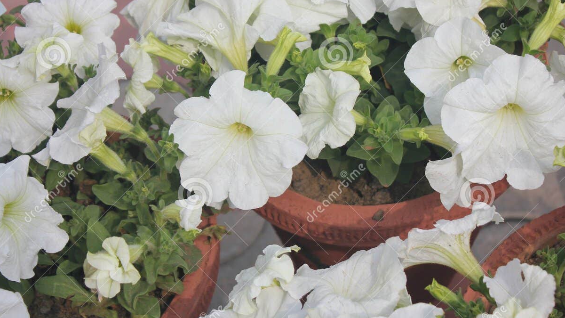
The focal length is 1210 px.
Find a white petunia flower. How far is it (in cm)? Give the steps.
Location: (239, 142)
Endpoints: (187, 99), (288, 186)
Apparent span = √((288 - 187)² + (186 - 99)²) = 133 px
Physical span ≈ 7.8 cm
Distance from the camera = focal length · physical span / apparent span = 1210 · 7.8 / 133 = 71.0 cm
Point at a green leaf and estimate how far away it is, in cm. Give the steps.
Location: (64, 289)
Endpoints: (38, 281), (95, 297)
Apparent span = √((95 - 38)² + (297 - 281)²) = 59 px
Physical span ≈ 3.7 cm
Distance from the camera = focal length · physical span / apparent span = 1210 · 3.7 / 59 = 75.9 cm
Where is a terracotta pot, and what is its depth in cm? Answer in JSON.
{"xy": [175, 310], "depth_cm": 76.1}
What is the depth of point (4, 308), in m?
0.682
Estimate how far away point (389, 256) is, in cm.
67.9
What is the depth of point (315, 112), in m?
0.739
